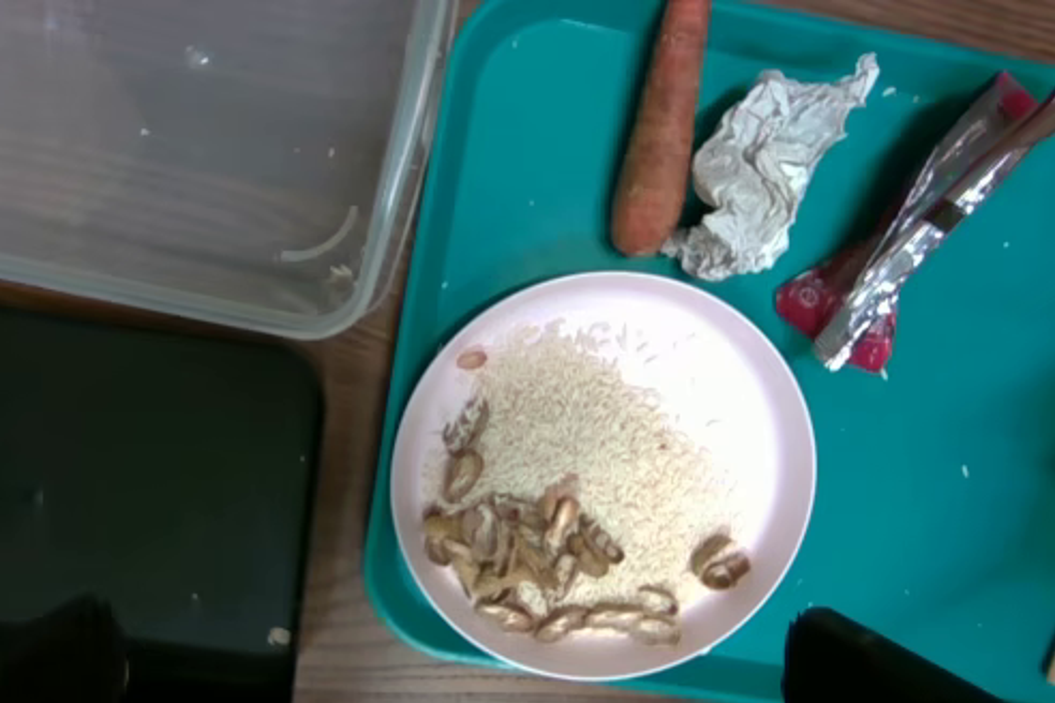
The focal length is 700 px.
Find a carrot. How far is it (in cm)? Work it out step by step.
Position in the image: (652, 183)
Endpoints: (636, 121), (690, 132)
Span in pixels = √((690 - 636)² + (132 - 121)²) = 55 px
Actual span ≈ 2.2 cm
Distance = focal length × actual span / span in pixels = 700 × 2.2 / 55 = 28.0 cm
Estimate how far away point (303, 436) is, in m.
0.32
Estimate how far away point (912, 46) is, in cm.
28.3
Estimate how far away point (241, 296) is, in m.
0.30
